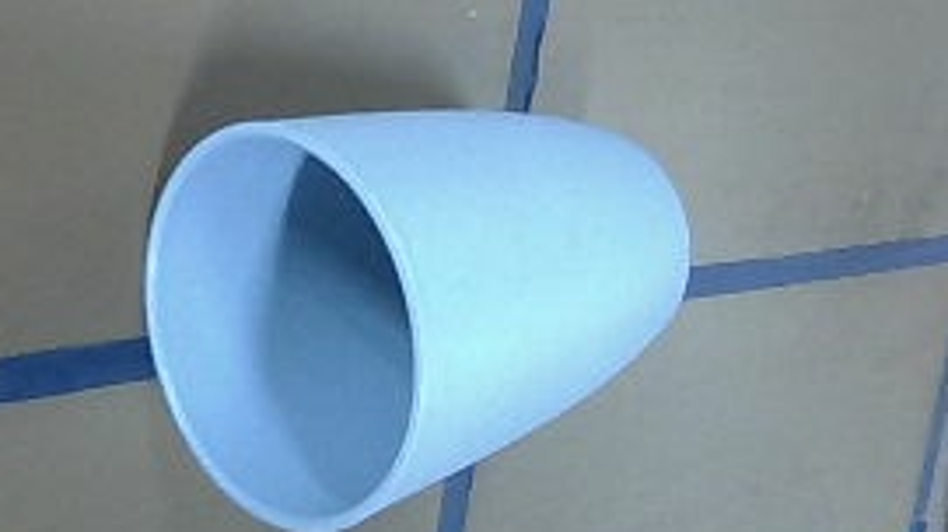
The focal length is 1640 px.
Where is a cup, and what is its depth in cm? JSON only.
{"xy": [327, 337], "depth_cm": 36.0}
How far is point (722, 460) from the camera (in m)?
0.50
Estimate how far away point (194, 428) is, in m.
0.33
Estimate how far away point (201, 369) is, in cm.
34.0
